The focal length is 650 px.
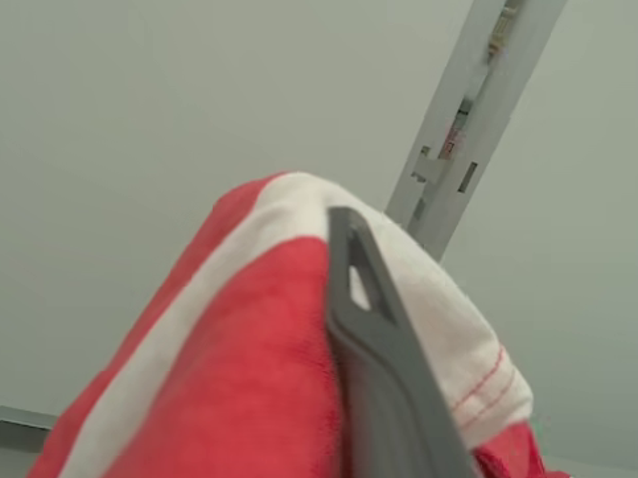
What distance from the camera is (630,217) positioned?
72.3 cm

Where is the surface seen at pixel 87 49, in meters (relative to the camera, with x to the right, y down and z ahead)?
(-0.209, -0.171, 0.562)

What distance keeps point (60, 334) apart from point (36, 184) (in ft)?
0.565

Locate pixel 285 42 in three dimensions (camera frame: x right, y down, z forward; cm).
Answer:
(-3.0, -18.3, 58.8)

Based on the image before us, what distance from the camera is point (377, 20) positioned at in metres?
0.592

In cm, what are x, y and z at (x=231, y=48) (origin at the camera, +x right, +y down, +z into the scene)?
(-8.0, -17.7, 58.2)

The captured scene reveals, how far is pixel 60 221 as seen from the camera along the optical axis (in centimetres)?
63.2

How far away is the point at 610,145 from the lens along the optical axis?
2.234 feet

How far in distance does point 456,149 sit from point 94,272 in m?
0.393

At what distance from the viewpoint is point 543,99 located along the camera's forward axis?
64.9 centimetres

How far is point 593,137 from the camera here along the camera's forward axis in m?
0.674

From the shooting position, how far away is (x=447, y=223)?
0.701 m

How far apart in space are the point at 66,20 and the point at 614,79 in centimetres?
53.4

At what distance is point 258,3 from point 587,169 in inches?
15.26

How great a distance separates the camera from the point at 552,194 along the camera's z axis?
699 mm

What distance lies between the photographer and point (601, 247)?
0.736 m

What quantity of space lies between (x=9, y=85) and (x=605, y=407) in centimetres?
77.9

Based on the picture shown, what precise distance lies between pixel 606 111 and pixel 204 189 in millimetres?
420

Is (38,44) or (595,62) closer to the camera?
(38,44)

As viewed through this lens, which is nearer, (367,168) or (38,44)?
(38,44)
